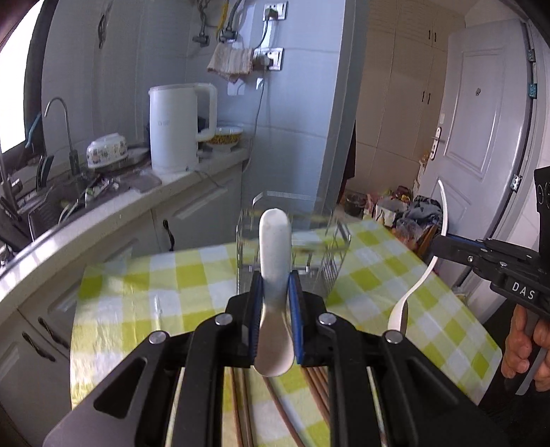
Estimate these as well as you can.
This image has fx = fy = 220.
The point at x=339, y=207 — depth?
a. 471.8 in
b. 91.0 in
c. 272.6 in
d. 157.5 in
Answer:
b
From the viewpoint of this shot, is the point at x=280, y=92 under 10 in away?
a. No
b. Yes
Answer:
a
Is the point at x=191, y=229 further back in the scene than the point at x=339, y=144?
a. No
b. Yes
Answer:
a
Of the point at x=349, y=166 and the point at x=336, y=295, which lies nearer to the camera?
a. the point at x=336, y=295
b. the point at x=349, y=166
Answer:
a
Guess how far the point at x=116, y=280 is from the lens.
a. 28.0 in
b. 13.3 in
Answer:
b
